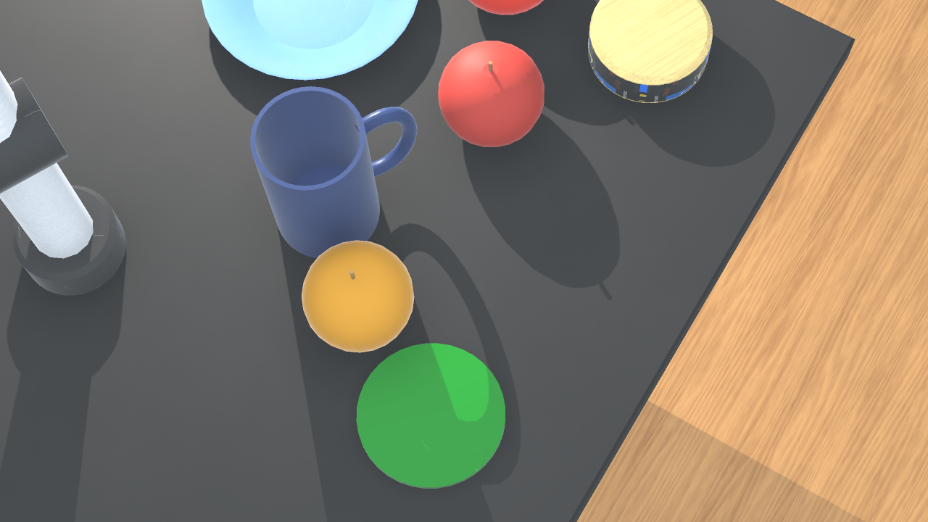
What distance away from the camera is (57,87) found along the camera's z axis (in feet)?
3.641

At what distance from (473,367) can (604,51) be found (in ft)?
0.778

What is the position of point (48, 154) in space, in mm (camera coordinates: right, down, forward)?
(-239, -61, 897)

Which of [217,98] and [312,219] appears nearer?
[312,219]

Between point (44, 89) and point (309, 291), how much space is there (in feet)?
0.903

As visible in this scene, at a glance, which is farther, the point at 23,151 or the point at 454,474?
the point at 454,474

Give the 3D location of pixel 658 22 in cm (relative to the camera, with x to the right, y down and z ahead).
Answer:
(13.5, -16.5, 107.5)

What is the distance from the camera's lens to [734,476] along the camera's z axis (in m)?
1.650

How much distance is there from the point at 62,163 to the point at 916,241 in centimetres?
102.6

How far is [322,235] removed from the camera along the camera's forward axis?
1.017 metres

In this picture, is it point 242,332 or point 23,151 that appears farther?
point 242,332

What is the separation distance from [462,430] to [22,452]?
0.287 metres

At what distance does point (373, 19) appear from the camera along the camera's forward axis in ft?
3.659

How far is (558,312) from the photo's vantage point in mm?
1035

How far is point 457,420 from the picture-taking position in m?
1.005

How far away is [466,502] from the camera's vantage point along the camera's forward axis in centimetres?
98.9

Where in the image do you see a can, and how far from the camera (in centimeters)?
(649,47), 106.8 centimeters

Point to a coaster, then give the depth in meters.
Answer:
[431,415], 1.007 meters

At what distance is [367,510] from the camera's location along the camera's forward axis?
3.244ft
